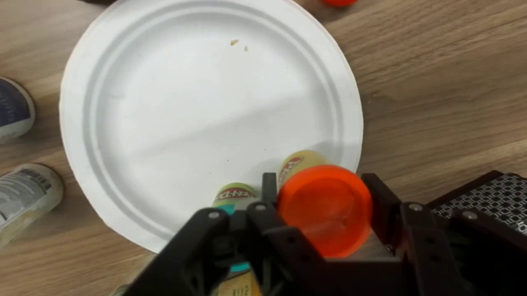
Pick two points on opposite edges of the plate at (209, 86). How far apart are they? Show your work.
Real span ≈ 20.7 cm
Opposite edges: (67, 156), (336, 44)
Apparent span = √((336 − 67)² + (156 − 44)²) = 291 px
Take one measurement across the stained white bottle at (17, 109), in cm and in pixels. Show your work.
Real span ≈ 3.9 cm
Opposite edges: (17, 83), (17, 137)
Apparent span = 137 − 83 = 54 px
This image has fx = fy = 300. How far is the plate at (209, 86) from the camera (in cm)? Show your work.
Distance from the camera = focal length × real span / apparent span = 300 × 20.7 / 291 = 21.3 cm
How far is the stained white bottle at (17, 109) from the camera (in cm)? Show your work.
Distance from the camera = focal length × real span / apparent span = 300 × 3.9 / 54 = 21.7 cm
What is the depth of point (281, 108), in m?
0.233
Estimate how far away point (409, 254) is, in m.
0.093
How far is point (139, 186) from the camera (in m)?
0.247
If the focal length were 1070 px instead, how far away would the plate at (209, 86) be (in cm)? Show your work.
Distance from the camera = focal length × real span / apparent span = 1070 × 20.7 / 291 = 76.1 cm
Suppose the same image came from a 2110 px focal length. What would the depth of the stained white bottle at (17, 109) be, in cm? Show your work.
Distance from the camera = focal length × real span / apparent span = 2110 × 3.9 / 54 = 152.4 cm
